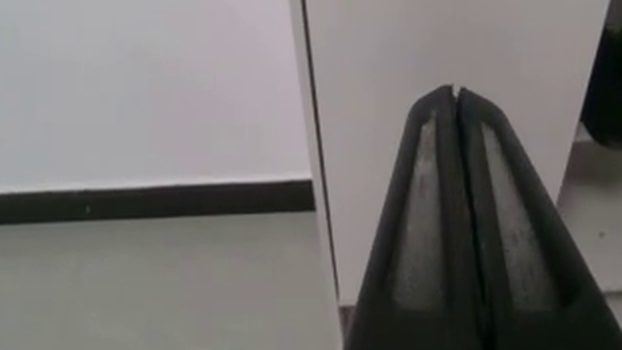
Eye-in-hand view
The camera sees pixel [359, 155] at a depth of 545 millimeters.
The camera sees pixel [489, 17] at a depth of 445 millimeters.
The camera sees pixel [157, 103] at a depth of 854 millimeters.
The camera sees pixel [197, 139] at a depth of 898 millimeters.
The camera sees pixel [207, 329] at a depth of 892 millimeters.
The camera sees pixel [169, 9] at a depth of 746 millimeters.
